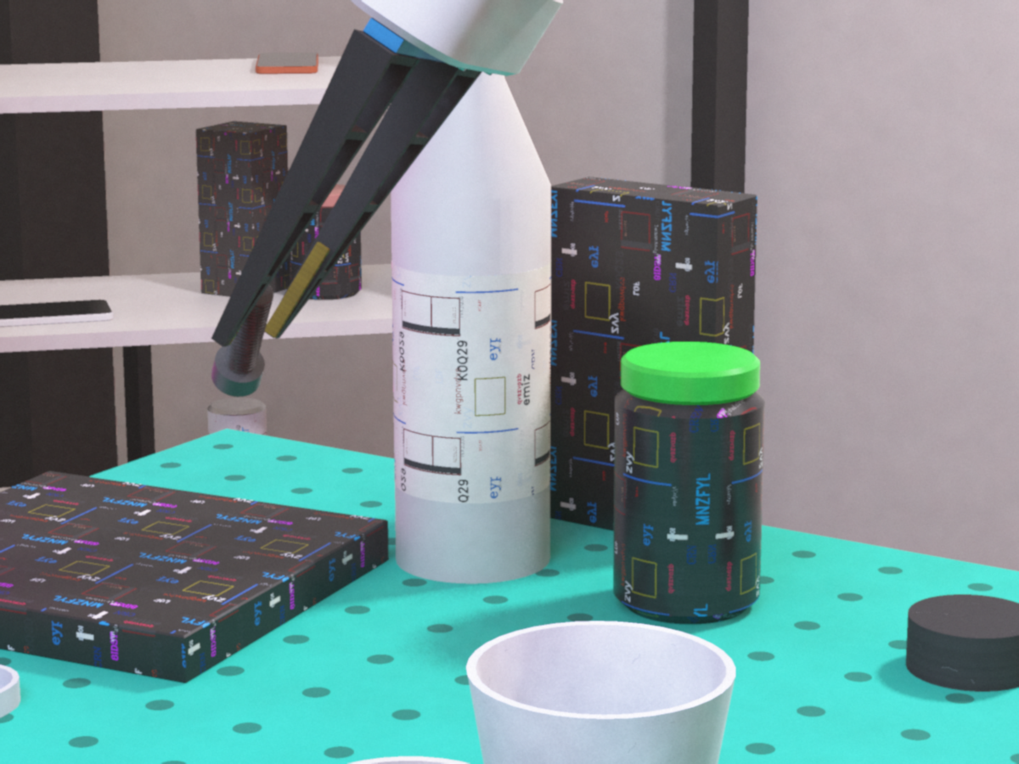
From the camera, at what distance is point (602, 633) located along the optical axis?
838 millimetres

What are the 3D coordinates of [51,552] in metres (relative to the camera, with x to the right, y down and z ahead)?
(-0.215, 0.080, 1.112)

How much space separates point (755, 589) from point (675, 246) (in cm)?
17.8

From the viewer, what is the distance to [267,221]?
0.818 meters

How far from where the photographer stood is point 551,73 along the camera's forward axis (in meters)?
3.897

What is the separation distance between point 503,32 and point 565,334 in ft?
1.314

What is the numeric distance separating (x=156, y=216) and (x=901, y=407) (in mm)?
1513

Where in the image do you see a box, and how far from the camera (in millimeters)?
(164, 571), 1084 millimeters

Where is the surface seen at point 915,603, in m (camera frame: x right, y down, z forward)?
(0.177, 0.097, 1.034)

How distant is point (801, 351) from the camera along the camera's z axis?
3753 millimetres

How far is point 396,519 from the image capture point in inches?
45.52

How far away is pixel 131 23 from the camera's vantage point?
436.4 cm

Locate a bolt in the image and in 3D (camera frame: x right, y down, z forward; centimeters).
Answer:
(244, 353), at (-9.7, -1.0, 86.4)

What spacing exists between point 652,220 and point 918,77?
8.134 feet

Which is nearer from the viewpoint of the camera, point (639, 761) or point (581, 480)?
point (639, 761)

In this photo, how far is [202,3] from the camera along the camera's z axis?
4.264 meters

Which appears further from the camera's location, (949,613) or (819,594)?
(819,594)

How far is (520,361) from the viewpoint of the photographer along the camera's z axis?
1115mm

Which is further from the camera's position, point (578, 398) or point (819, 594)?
point (578, 398)
